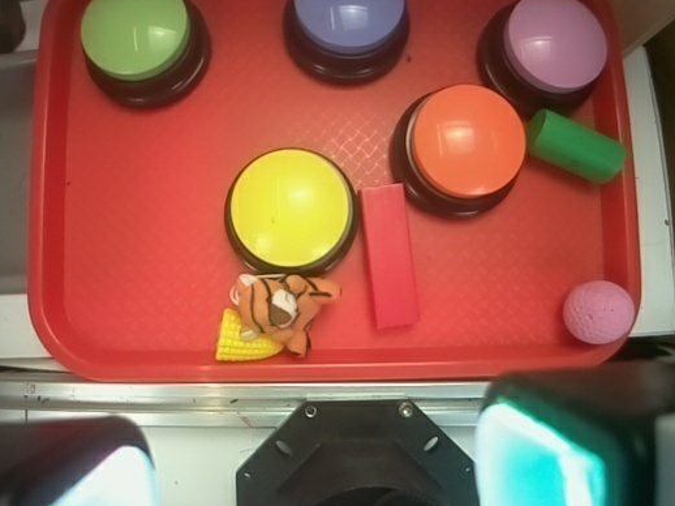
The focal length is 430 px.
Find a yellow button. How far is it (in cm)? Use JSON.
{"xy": [289, 208], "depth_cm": 25.5}
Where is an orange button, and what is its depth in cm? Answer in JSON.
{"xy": [465, 140], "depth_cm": 26.2}
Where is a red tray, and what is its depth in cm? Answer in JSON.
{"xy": [159, 295], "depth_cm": 28.2}
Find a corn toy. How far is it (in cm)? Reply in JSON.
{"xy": [239, 341], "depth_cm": 26.2}
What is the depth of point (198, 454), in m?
0.273
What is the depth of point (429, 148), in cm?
26.3
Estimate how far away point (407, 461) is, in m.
0.243
